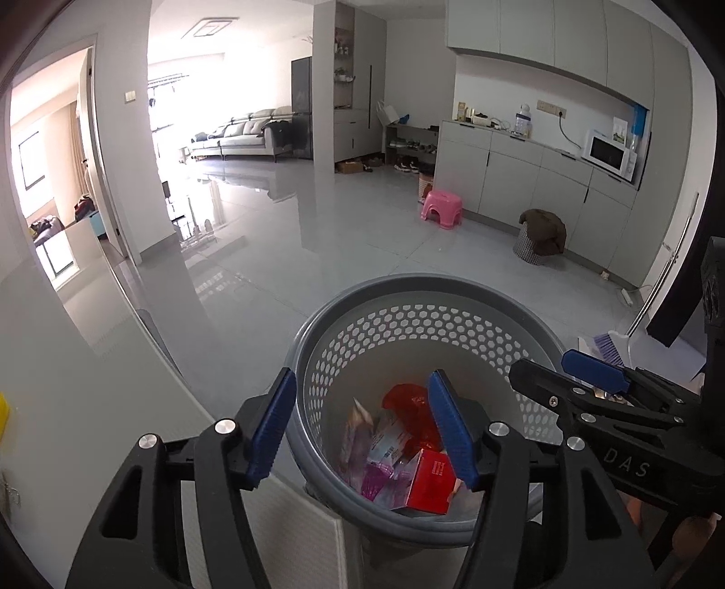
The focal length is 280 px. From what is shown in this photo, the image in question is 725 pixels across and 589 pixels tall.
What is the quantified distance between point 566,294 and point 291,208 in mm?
2281

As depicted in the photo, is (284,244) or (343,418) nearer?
(343,418)

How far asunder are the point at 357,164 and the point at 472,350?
3.441 metres

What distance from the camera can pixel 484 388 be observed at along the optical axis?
0.320 metres

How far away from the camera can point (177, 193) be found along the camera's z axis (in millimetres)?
2927

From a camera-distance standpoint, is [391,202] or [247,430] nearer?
[247,430]

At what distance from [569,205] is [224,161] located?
5428 millimetres

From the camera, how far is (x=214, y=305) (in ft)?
4.421

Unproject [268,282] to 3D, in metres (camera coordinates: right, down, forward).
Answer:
(-0.532, -0.118, 1.506)

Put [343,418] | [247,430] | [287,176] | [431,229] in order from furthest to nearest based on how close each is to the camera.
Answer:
[287,176] > [431,229] > [343,418] > [247,430]

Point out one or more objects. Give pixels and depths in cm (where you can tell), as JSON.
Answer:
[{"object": "grey perforated trash basket", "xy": [426, 282], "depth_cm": 30.0}, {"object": "blue brush", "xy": [607, 344]}, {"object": "cloth-covered bin", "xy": [541, 236], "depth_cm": 156.2}, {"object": "red bag", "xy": [403, 399], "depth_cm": 36.6}, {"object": "red box", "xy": [431, 480], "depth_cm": 18.1}, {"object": "pink stool", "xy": [442, 209], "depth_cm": 201.5}]

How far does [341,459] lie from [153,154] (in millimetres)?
2301

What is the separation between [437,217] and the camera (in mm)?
2121

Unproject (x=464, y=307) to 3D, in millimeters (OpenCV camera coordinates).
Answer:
(116, 5, 304)

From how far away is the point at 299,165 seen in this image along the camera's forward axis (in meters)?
3.586

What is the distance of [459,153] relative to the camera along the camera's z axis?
1904mm

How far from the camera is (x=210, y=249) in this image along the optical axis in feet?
5.909

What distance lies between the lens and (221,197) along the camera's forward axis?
2.687m
